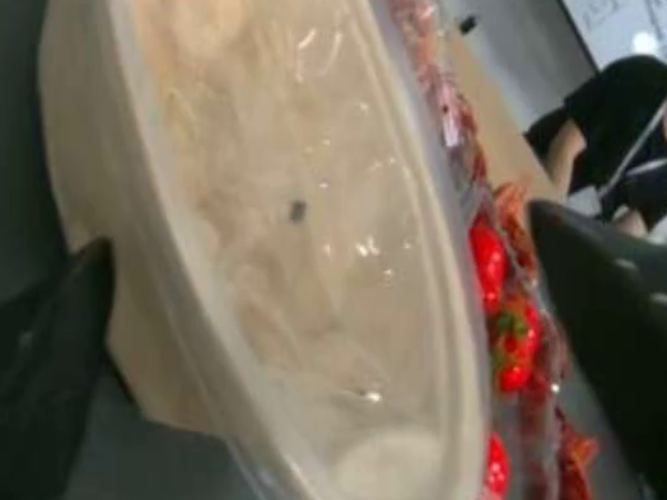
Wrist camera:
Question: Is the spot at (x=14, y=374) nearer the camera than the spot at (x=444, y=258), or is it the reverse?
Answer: spot at (x=14, y=374)

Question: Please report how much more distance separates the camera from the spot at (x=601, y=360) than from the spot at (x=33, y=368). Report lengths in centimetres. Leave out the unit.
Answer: 2.4

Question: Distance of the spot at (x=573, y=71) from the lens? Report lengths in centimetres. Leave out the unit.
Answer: 301.5

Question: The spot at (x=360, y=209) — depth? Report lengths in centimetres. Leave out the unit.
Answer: 20.3

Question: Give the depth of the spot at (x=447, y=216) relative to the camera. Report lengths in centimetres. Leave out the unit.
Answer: 20.4

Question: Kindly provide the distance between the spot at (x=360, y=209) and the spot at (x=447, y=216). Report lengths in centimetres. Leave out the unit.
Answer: 2.8

